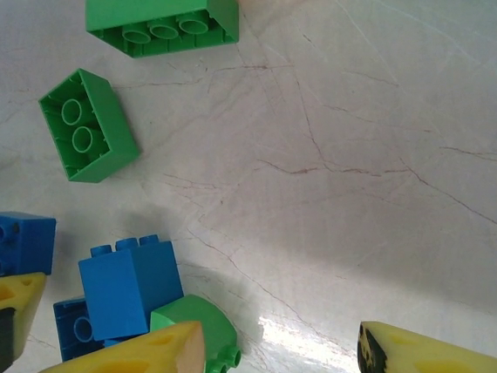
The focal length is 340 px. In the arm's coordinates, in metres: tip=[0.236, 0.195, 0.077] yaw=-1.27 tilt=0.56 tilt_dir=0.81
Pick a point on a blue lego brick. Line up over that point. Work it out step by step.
Blue lego brick: pixel (26, 234)
Spot straight below the gripper: (322, 289)
Offset right in the picture ~ -0.145 m
Offset up in the picture ~ 0.026 m
Picture right, in the arm's axes = (cos(yaw), sin(yaw)) = (cos(-1.27), sin(-1.27)) = (0.296, -0.955)
Picture up, in the arm's axes = (-sin(yaw), cos(yaw)) = (0.955, 0.296)
Move = offset right * picture right + offset up * picture up = -0.145 * (0.296, -0.955) + 0.026 * (0.955, 0.296) = (-0.018, 0.146) m
Target = tip + move = (0.236, 0.195) + (-0.018, 0.146) = (0.218, 0.341) m
Distance to move = sqrt((-0.018)**2 + 0.146**2) = 0.147 m
Lined up already (within 0.02 m)? 0.147 >= 0.02, so no
